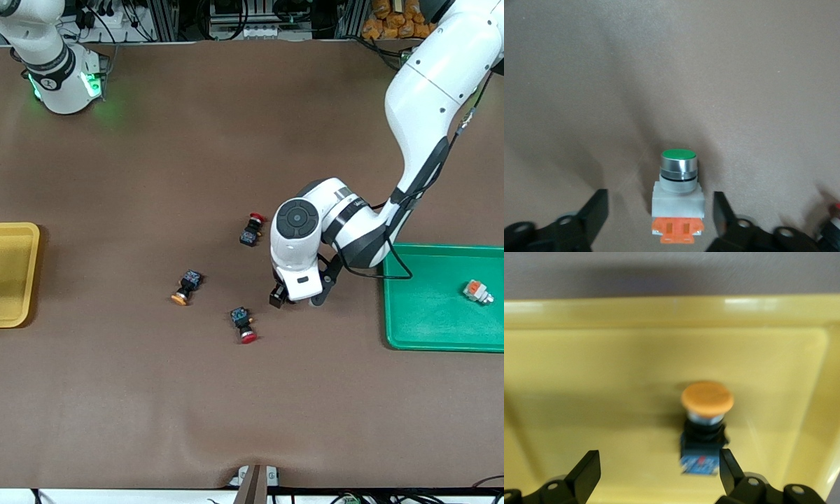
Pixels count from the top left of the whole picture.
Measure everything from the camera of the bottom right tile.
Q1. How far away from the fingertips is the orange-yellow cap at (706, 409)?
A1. Around 5.4 cm to the orange-yellow cap at (706, 409).

